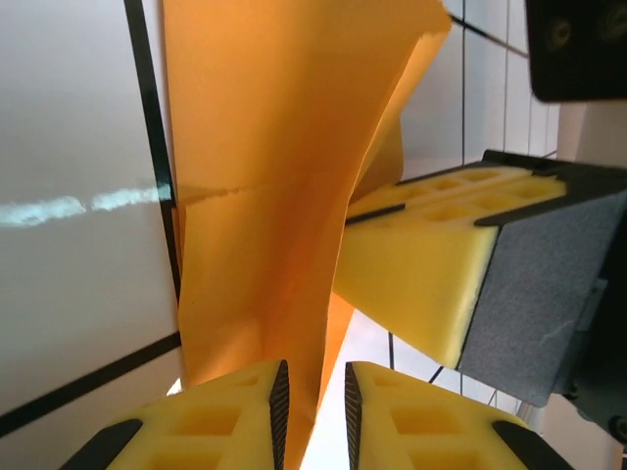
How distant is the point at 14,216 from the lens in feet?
0.21

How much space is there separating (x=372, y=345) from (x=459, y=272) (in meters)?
0.09

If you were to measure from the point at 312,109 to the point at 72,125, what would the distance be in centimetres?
6.4

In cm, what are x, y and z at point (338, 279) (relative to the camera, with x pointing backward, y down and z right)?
(-10.5, 1.1, 0.7)

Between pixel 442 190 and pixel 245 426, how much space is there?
0.09 meters

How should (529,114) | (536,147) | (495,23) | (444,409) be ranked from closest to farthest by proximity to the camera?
(444,409)
(495,23)
(529,114)
(536,147)

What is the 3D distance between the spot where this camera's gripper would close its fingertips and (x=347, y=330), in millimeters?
59

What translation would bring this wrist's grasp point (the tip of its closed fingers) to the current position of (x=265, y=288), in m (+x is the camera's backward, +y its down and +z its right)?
(-0.018, -0.019, -0.015)

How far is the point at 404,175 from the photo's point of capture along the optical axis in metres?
0.18

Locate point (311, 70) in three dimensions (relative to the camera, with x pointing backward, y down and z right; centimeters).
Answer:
(-11.2, -4.9, 0.0)

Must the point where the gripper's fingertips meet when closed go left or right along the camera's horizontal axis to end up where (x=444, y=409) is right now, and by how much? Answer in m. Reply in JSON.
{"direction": "right", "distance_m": 0.022}

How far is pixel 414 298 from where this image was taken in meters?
0.09

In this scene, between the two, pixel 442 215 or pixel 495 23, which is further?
pixel 495 23

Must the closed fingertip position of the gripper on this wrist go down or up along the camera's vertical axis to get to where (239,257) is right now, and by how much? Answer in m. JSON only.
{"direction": "up", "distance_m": 0.029}

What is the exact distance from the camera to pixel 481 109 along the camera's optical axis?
0.26 m

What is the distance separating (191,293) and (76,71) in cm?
5.2

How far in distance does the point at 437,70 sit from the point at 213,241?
158mm

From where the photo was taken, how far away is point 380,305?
97 millimetres

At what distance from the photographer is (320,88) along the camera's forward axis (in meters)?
0.11

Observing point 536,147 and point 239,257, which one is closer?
point 239,257

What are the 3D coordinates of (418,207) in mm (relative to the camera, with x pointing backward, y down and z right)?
(-104, -8, 29)

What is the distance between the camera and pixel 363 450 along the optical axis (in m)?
0.07

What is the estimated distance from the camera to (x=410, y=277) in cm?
9.1

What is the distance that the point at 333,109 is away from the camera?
0.12 m

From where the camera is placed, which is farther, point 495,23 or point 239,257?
point 495,23

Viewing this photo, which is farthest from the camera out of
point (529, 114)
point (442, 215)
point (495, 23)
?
point (529, 114)

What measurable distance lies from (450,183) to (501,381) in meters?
0.06
